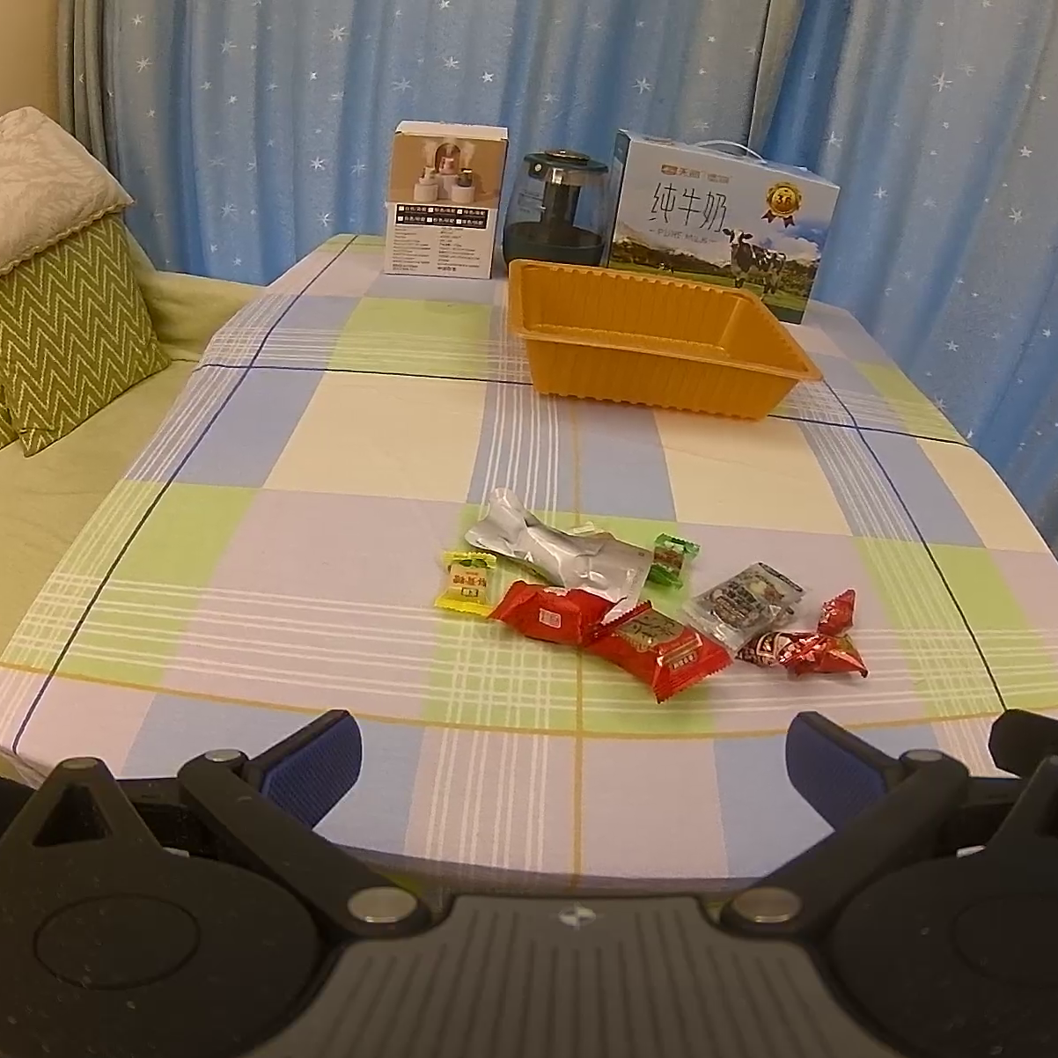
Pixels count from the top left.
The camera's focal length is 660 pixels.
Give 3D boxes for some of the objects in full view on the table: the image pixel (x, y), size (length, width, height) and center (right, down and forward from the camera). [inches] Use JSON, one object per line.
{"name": "red snack packet", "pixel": [671, 656], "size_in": [2.2, 1.9, 1.4], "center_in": [2.7, 2.6, 13.4]}
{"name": "red snack packet", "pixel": [572, 617], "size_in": [2.5, 1.0, 1.2], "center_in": [0.5, 1.9, 14.0]}

